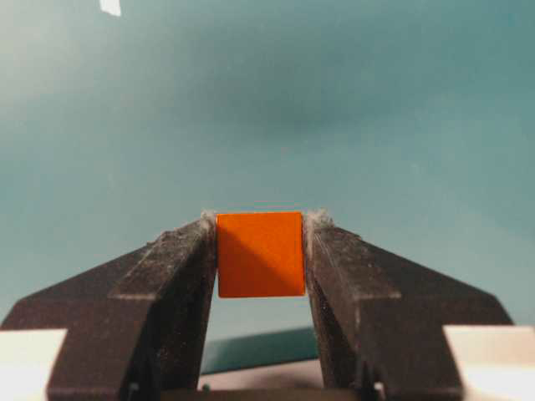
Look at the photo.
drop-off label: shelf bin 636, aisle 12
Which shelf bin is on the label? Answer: The label gives shelf bin 636.
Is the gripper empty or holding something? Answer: The gripper is holding something between its fingers.
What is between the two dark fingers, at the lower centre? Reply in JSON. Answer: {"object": "orange block"}
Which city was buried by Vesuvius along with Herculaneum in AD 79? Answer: Pompeii was buried along with Herculaneum when Vesuvius erupted in AD 79.
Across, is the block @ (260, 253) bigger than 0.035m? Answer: No.
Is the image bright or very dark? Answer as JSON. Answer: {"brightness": "bright"}
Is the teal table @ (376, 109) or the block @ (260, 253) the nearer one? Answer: Pretty sure it's the block.
